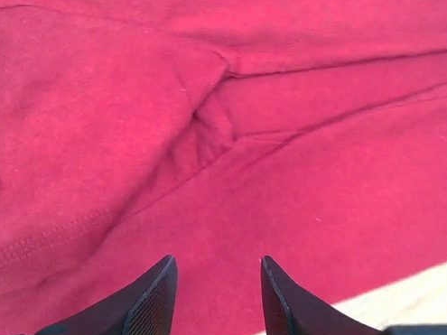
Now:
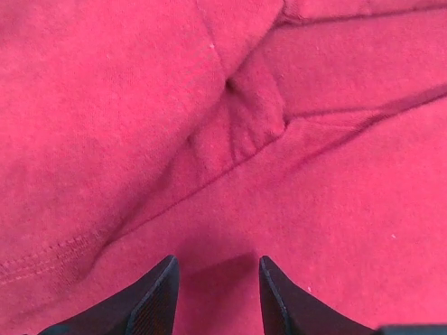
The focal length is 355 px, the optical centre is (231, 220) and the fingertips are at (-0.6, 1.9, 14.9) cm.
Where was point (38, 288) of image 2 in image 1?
[64, 254]
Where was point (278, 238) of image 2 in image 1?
[234, 222]
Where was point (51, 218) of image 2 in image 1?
[78, 200]
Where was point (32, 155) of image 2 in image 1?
[64, 160]
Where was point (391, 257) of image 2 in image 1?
[318, 236]
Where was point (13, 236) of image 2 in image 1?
[50, 213]
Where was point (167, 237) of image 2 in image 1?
[154, 222]
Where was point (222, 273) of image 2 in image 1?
[195, 248]
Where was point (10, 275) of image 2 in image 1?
[46, 243]
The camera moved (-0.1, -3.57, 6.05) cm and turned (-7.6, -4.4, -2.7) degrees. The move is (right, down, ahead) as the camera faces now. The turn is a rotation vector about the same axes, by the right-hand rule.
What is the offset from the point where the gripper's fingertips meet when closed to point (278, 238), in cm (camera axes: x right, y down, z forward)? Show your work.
Match in image 1: (234, 222)
Lens distortion: small
With the camera's turn undone = (234, 222) rotated by (7.6, 4.4, 2.7) degrees = (263, 175)
Disparity in y = 175 - 238 = -63 px
Pixels from centre = 175 - 220 = -45 px
Depth = (focal length × move down - pixels from centre × move ahead) / disparity = (355 × (-3.57) - (-45) × 6.05) / (-63) = (-1267.35 - (-272.25)) / (-63) = -995.1 / (-63) = 15.8 cm
Right of the camera = (x - centre x) × depth / focal length = (278 - 231) × 15.8 / 355 = 2.1 cm
Down from the camera = (y - centre y) × depth / focal length = (238 - 220) × 15.8 / 355 = 0.8 cm
From the fingertips = (right, down, depth) - fingertips = (2.1, 0.8, 15.8) - (-0.6, 1.9, 14.9) = (2.7, -1.1, 0.9) cm
Between the fingers? maybe
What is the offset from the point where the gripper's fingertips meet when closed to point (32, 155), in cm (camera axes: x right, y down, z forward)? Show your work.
Match in image 1: (64, 160)
Lens distortion: small
With the camera's turn undone = (64, 160) rotated by (7.6, 4.4, 2.7) degrees = (95, 106)
Disparity in x = 95 - 32 = 63 px
Pixels from centre = 95 - 231 = -136 px
Depth = (focal length × move right - pixels from centre × move ahead) / disparity = (355 × (-0.1) - (-136) × 6.05) / 63 = (-35.5 - (-822.8)) / 63 = 787.3 / 63 = 12.5 cm
Right of the camera = (x - centre x) × depth / focal length = (32 - 231) × 12.5 / 355 = -7.0 cm
Down from the camera = (y - centre y) × depth / focal length = (155 - 220) × 12.5 / 355 = -2.3 cm
From the fingertips = (right, down, depth) - fingertips = (-7.0, -2.3, 12.5) - (-0.6, 1.9, 14.9) = (-6.4, -4.2, -2.4) cm
Between the fingers? no
